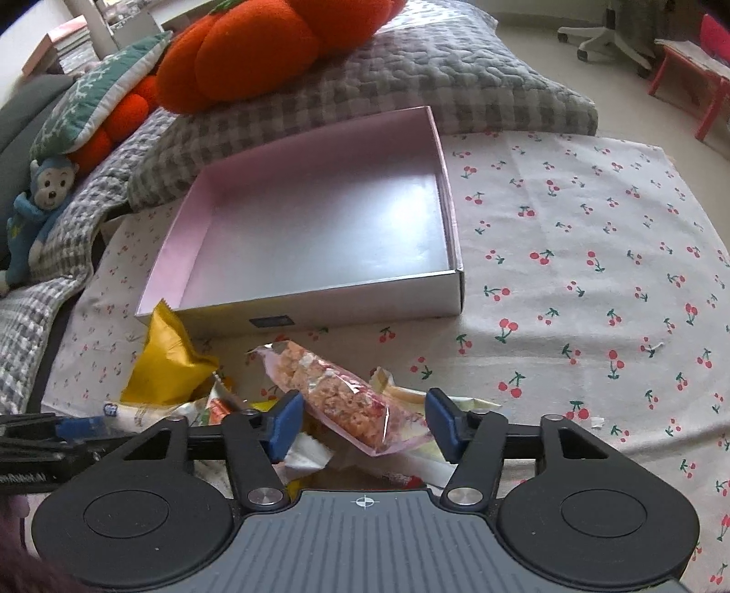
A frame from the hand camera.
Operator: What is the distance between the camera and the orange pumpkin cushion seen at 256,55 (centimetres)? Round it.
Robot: Around 26 centimetres.
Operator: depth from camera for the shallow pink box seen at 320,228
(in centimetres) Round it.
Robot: Around 29 centimetres.
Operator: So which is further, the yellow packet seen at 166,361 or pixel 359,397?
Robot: The yellow packet seen at 166,361.
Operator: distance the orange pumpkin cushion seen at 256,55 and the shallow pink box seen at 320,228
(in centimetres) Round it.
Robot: Around 21 centimetres.
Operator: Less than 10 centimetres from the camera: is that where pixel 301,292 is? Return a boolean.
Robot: False
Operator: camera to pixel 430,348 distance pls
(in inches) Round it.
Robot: Around 8 inches.
